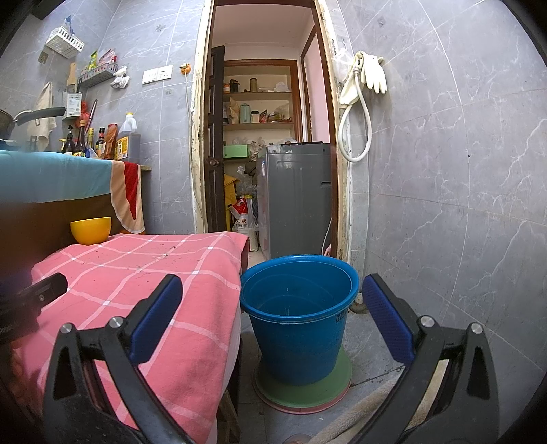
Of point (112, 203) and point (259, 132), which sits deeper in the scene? point (259, 132)
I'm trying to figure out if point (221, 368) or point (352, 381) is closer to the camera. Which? point (221, 368)
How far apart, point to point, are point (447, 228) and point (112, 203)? 109.2 cm
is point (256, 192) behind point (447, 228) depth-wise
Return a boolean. true
